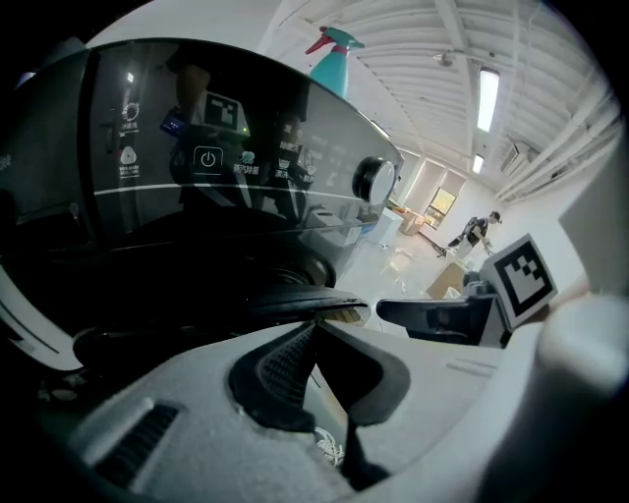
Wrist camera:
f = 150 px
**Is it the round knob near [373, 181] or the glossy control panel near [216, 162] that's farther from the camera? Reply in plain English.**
Comparing the glossy control panel near [216, 162] and the round knob near [373, 181], the more distant object is the round knob.

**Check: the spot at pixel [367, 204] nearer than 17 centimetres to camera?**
No.

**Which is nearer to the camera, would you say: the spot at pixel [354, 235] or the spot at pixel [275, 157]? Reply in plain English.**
Comparing the spot at pixel [354, 235] with the spot at pixel [275, 157], the nearer to the camera is the spot at pixel [275, 157].

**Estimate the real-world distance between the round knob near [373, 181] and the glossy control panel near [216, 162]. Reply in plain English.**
The distance separating the round knob near [373, 181] and the glossy control panel near [216, 162] is roughly 16.8 centimetres.

